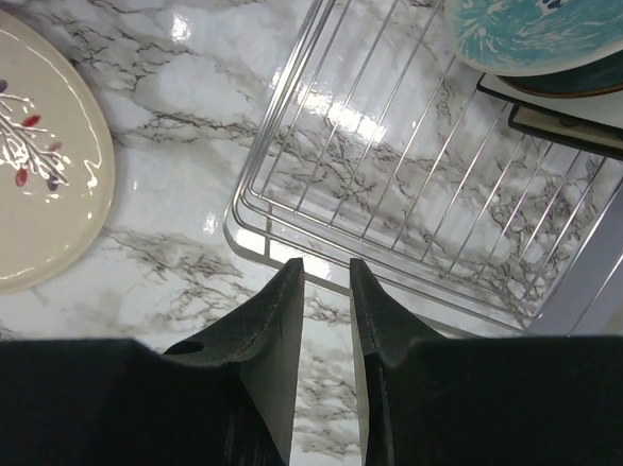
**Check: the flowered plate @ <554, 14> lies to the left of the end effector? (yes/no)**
no

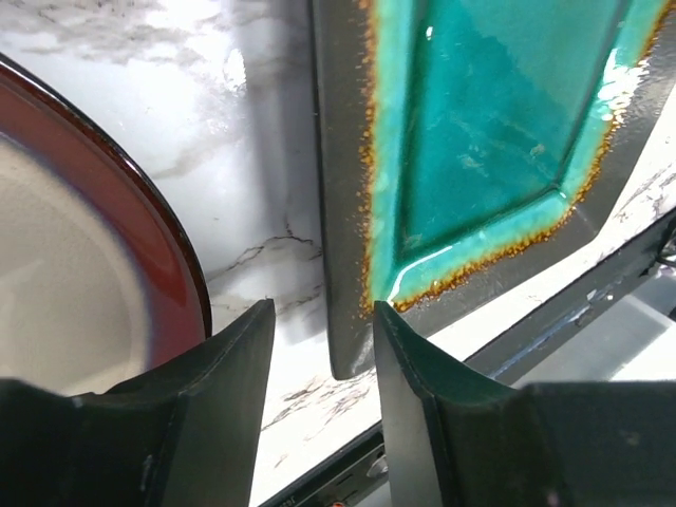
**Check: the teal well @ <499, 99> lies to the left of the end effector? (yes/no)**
no

